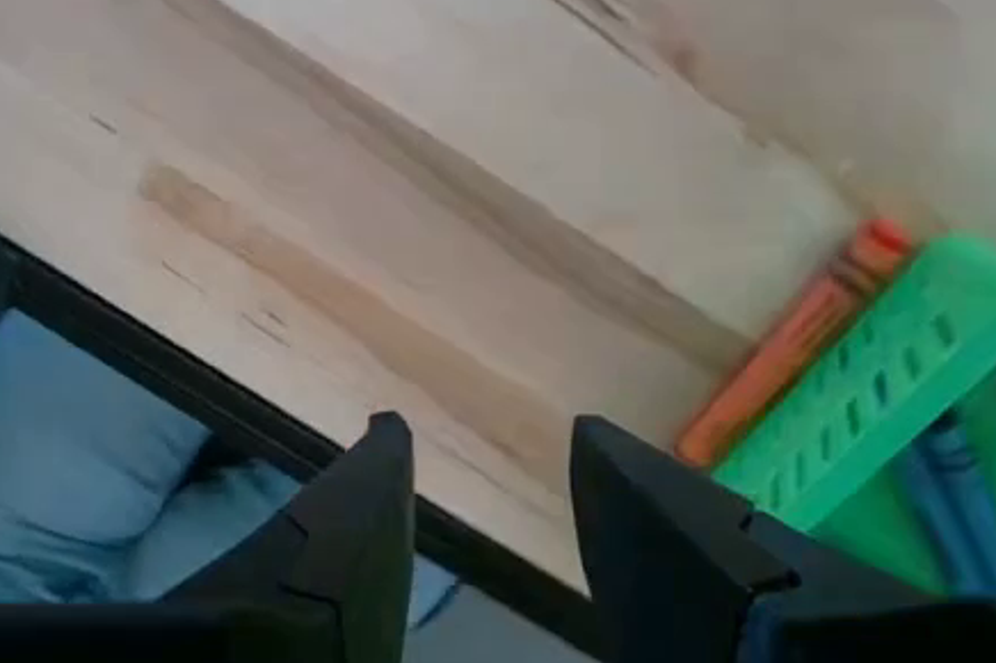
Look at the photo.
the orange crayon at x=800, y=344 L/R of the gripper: Right
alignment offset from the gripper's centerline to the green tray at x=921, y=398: Right 0.07 meters and up 0.00 meters
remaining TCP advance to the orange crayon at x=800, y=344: 0.06 meters
